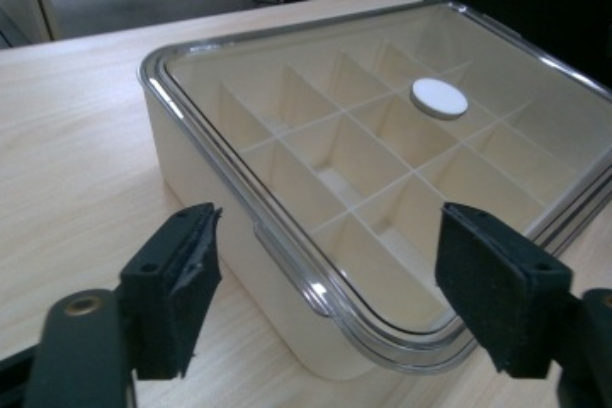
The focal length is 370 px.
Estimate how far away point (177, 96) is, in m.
0.17
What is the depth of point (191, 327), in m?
0.08
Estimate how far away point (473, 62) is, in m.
0.33
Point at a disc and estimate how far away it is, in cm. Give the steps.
Location: (439, 97)
Edges: (412, 85), (465, 112)
Size in the image = √((465 - 412)² + (112 - 85)²) = 59 px
True size ≈ 3.5 cm
Distance from the camera = focal length · true size / size in the image = 370 · 3.5 / 59 = 21.9 cm
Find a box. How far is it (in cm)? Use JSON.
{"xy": [332, 349], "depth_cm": 14.9}
